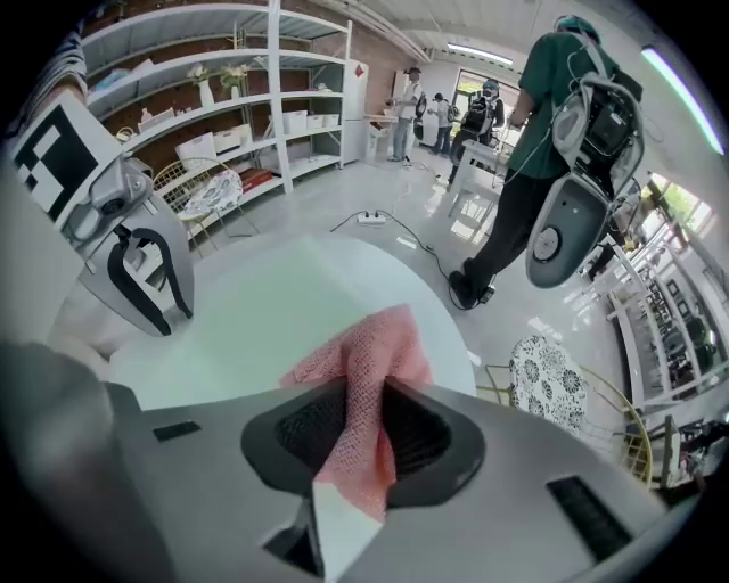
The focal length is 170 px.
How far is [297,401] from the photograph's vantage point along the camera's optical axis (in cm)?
6.7

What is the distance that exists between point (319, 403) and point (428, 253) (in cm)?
136.5

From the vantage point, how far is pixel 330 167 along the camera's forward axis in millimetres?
2096

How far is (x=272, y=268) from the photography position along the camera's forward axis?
0.563 feet

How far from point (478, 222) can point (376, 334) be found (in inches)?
86.93

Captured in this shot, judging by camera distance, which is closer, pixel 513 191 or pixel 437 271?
pixel 513 191

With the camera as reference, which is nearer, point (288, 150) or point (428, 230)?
point (428, 230)

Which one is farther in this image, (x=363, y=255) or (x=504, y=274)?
(x=504, y=274)

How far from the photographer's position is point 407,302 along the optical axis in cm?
21.1

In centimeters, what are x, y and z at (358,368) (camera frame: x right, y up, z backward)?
(-0.4, -4.9, -10.6)

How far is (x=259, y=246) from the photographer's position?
25.5 centimetres

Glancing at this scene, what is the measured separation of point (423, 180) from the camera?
85.99 inches

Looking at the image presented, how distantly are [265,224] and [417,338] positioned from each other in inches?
63.12

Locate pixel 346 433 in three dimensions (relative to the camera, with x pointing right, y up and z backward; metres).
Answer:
(-0.011, -0.086, -0.088)

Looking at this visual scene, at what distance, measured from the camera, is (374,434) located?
0.089 m

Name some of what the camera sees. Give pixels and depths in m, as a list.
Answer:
- cloth (370, 342): 0.113 m

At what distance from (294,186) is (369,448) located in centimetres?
225.5

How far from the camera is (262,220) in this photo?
1341 mm
